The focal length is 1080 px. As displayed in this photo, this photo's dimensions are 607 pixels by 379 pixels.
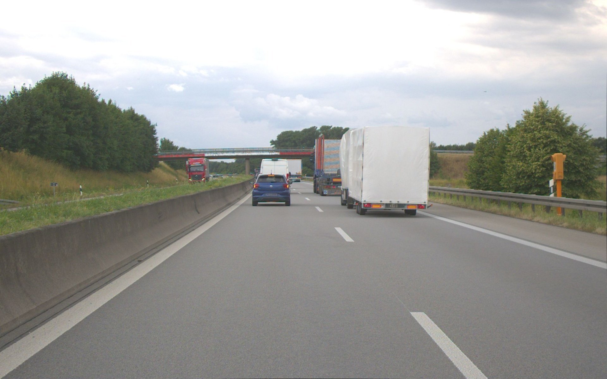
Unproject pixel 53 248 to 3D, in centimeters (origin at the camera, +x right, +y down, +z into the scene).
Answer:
(-289, 73, 1261)

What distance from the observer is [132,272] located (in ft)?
53.0

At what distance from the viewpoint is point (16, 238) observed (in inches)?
442

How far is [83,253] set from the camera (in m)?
14.2

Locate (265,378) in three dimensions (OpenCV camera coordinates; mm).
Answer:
(-268, 1415, 7989)

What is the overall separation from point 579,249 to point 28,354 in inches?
583

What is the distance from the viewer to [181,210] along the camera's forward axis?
2636 centimetres

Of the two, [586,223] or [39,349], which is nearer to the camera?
[39,349]

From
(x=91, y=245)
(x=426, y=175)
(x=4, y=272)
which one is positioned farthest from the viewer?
(x=426, y=175)

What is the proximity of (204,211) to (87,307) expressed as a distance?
20.3 meters

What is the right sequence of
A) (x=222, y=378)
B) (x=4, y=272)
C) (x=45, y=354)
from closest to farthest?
(x=222, y=378) → (x=45, y=354) → (x=4, y=272)

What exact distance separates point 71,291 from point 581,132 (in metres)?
64.5

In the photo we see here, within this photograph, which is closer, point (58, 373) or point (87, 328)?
point (58, 373)

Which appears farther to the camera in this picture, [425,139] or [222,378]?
[425,139]

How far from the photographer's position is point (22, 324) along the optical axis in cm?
1026

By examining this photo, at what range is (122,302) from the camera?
40.9 ft

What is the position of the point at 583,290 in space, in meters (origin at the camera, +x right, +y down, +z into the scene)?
(3.65, 1.35, 14.04)

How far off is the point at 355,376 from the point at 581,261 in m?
11.5

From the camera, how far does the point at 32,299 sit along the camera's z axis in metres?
11.0

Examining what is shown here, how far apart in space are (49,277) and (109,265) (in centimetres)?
322

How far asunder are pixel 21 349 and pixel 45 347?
206 millimetres

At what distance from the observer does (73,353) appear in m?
9.10

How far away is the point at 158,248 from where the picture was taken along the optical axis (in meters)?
20.2
